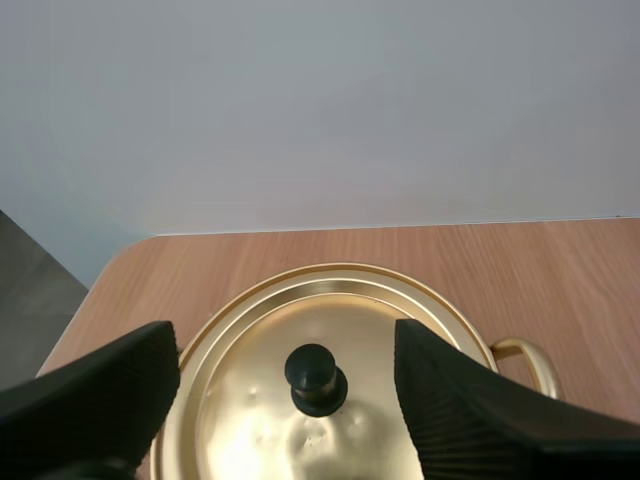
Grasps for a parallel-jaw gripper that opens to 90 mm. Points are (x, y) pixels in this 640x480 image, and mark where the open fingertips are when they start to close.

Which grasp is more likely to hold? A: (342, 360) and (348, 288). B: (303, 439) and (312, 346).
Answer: B

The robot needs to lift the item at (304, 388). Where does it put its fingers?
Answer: [[248, 402], [388, 376]]

